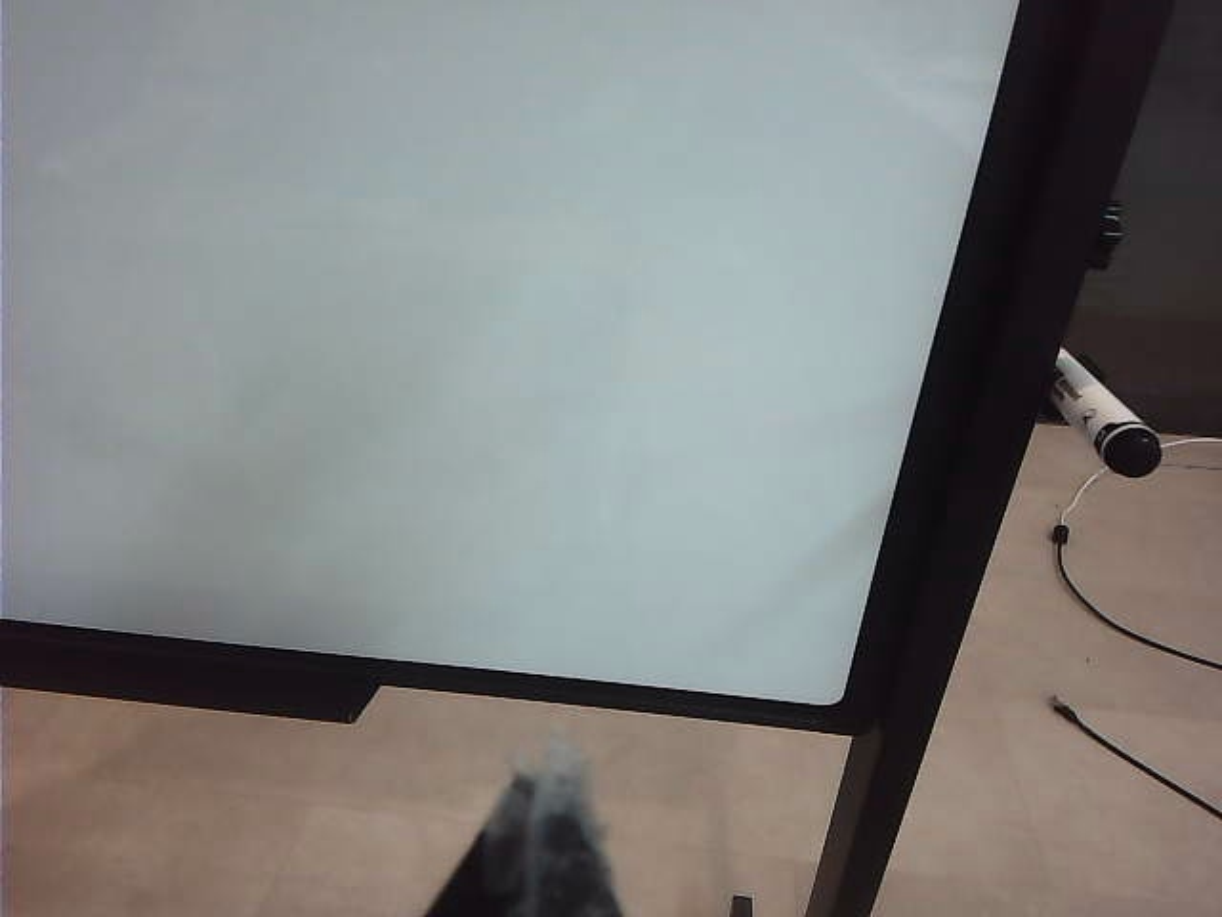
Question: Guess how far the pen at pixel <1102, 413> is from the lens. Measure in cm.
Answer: 26.1

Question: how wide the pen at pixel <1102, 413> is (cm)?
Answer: 1.5

